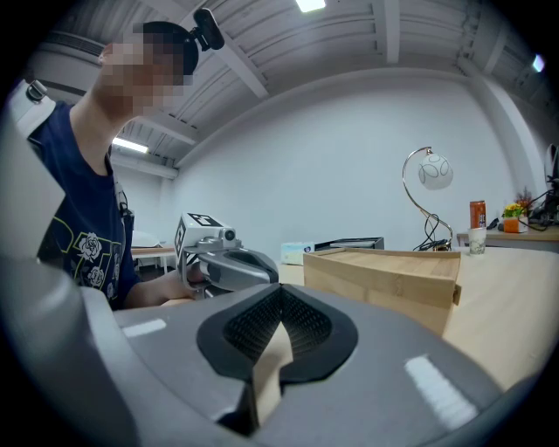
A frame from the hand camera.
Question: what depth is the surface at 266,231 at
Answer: The depth is 152.8 cm.

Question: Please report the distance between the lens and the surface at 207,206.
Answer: Roughly 212.4 cm from the viewpoint.

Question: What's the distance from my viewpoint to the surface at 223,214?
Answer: Roughly 190.9 cm from the viewpoint.

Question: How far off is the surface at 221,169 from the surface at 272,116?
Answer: The distance is about 115.3 cm.

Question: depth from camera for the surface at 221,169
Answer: Close to 199.6 cm.

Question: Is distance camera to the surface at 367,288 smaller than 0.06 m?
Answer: No

